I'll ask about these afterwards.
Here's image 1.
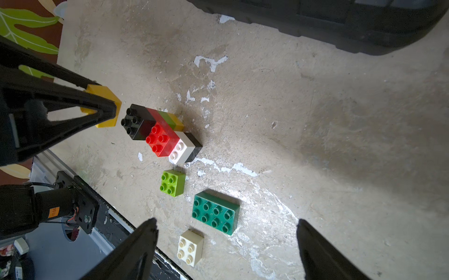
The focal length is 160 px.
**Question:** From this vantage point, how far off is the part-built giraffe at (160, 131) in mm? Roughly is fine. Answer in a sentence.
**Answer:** The depth at the part-built giraffe at (160, 131) is 208 millimeters.

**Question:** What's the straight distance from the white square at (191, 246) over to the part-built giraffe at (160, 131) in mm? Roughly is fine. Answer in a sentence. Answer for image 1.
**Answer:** The actual distance between the white square at (191, 246) and the part-built giraffe at (160, 131) is close to 159 millimeters.

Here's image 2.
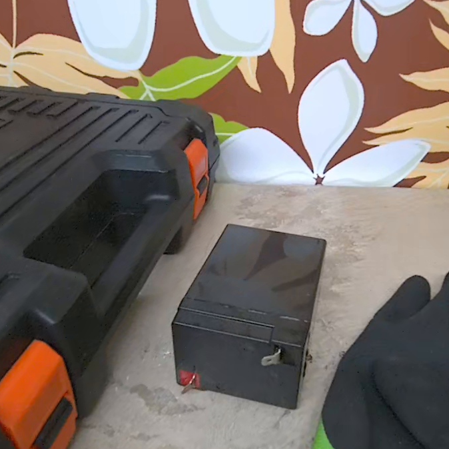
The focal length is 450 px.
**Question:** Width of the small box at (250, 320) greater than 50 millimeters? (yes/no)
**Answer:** yes

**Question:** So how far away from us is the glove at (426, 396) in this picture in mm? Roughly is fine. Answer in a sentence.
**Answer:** The glove at (426, 396) is at a depth of 229 millimeters.

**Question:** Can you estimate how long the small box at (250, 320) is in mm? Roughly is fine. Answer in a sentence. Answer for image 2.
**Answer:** The overall length of the small box at (250, 320) works out to 104 millimeters.

